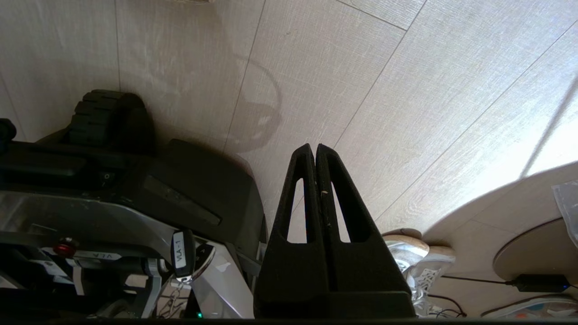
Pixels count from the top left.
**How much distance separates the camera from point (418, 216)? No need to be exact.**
70 cm

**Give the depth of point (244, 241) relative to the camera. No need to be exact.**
45 cm

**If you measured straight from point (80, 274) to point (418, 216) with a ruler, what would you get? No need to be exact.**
71 cm

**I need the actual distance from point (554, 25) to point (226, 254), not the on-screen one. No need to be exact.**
54 cm

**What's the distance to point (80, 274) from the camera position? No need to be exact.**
54 cm

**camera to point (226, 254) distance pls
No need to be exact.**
40 cm

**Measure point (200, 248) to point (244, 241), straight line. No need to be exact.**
9 cm

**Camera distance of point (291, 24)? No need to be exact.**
42 cm

